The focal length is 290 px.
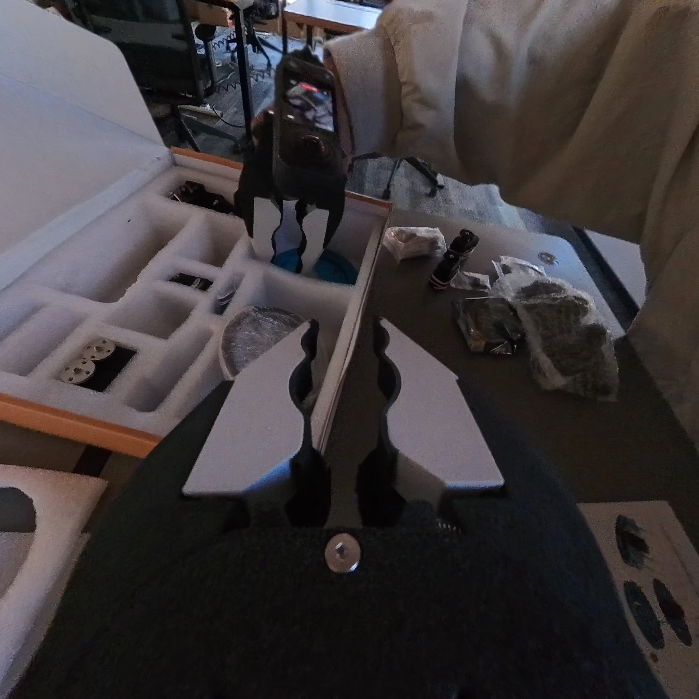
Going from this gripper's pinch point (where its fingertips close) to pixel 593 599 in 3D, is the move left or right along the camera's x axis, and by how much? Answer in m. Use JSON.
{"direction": "right", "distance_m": 0.040}

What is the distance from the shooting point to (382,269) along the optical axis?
420mm

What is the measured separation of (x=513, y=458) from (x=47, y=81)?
0.567 metres

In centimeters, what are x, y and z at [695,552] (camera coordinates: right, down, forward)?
(30.5, 17.9, 25.8)

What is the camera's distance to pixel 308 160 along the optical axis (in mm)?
170

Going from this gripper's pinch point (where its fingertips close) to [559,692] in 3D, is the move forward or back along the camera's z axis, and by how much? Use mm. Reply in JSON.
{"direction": "back", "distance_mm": 116}

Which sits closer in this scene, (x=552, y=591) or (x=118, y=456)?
(x=552, y=591)

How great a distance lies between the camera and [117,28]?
4.522 ft

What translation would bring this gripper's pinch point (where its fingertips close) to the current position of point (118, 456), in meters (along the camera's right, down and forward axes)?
(-0.187, 0.101, 0.086)

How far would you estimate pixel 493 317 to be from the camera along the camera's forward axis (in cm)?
35.8

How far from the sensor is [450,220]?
519mm

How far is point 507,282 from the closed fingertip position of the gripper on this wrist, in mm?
304

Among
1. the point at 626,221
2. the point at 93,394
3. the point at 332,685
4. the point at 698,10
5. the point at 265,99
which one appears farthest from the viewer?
the point at 265,99

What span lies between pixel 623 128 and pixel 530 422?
293 millimetres

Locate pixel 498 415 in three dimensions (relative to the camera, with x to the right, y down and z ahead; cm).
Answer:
(4.2, 1.9, 8.2)

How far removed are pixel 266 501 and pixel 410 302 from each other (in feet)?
1.153

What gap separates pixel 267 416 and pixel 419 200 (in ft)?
7.675

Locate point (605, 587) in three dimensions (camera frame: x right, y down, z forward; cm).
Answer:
(4.3, 4.0, 4.9)

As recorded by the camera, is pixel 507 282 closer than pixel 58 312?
No

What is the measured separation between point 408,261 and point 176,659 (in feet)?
1.469

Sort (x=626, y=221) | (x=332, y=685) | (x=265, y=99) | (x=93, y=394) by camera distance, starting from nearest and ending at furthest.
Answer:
1. (x=332, y=685)
2. (x=93, y=394)
3. (x=626, y=221)
4. (x=265, y=99)

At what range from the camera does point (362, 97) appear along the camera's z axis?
0.264m

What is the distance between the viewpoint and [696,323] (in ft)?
1.029

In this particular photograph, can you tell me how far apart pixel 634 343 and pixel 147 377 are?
568 mm

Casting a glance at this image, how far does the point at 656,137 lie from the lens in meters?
0.271

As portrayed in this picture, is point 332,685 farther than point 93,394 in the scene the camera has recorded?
No

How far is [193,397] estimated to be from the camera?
0.214 m
